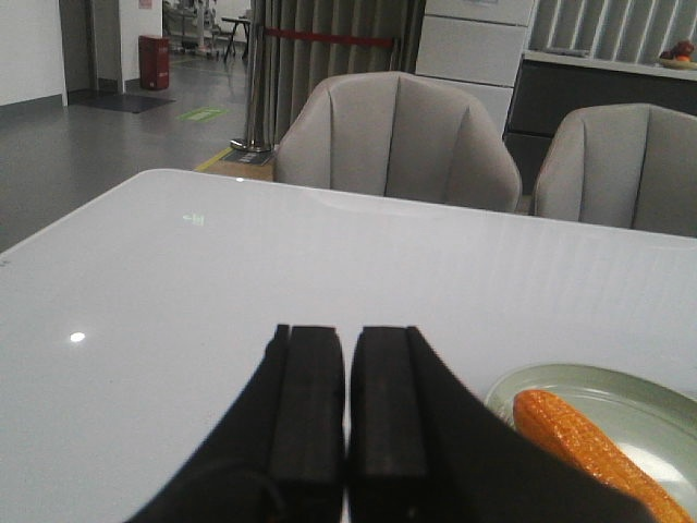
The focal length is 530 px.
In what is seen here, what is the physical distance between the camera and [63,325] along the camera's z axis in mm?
450

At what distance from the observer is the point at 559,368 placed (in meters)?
0.423

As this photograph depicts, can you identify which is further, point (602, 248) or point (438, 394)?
point (602, 248)

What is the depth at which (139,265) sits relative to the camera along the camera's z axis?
1.818 feet

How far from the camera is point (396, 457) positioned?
0.256 feet

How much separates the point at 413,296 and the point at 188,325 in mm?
231

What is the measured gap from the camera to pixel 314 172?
1113 millimetres

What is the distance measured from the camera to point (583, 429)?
336 millimetres

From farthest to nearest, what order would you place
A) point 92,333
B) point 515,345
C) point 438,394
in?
point 515,345, point 92,333, point 438,394

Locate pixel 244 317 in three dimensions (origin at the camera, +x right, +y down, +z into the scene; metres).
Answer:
(-0.097, 0.074, 0.493)

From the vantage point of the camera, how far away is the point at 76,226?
598 millimetres

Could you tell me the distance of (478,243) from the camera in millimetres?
737

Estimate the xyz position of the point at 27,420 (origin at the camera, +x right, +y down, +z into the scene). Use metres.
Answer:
(-0.209, 0.119, 0.349)

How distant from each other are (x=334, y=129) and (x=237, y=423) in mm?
1090

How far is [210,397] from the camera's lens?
0.388 metres

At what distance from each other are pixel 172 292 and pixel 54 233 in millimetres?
160

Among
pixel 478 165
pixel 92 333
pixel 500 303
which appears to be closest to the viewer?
pixel 92 333

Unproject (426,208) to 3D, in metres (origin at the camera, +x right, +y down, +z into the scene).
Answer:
(0.124, -0.046, 0.860)

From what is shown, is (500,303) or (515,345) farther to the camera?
(500,303)

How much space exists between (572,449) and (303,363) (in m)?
0.282

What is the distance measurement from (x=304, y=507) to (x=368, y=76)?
1170mm

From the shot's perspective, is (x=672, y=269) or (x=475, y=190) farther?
(x=475, y=190)

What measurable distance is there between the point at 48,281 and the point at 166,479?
270 millimetres
